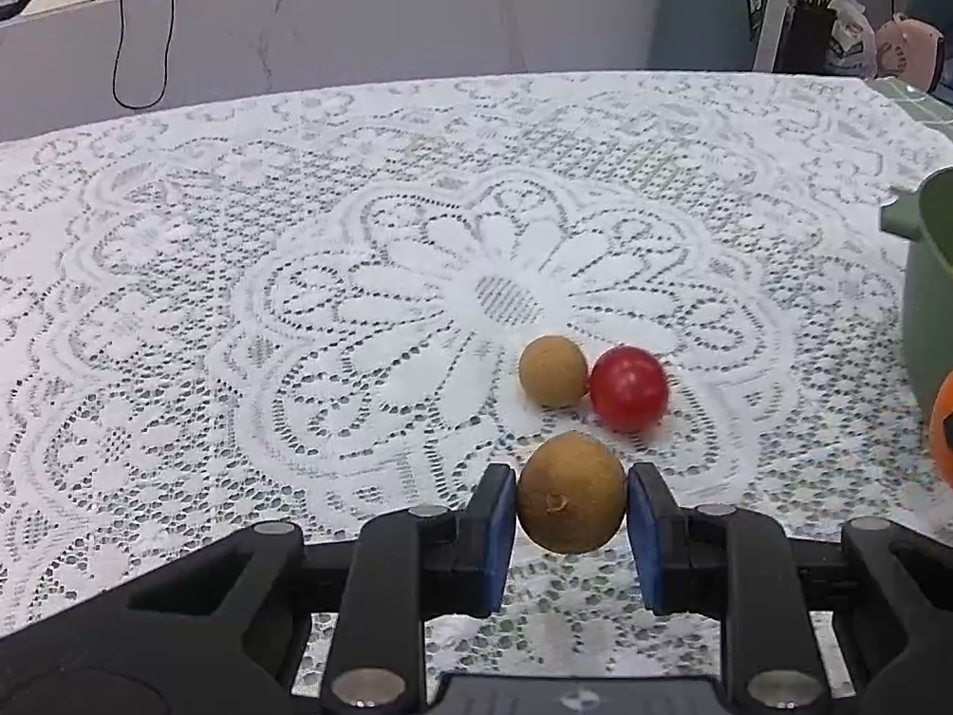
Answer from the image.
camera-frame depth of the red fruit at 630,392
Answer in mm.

252 mm.

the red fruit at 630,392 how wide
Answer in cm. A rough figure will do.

3 cm.

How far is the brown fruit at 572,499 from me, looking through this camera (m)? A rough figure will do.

0.14 m.

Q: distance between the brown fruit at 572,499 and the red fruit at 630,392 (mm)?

111 mm.

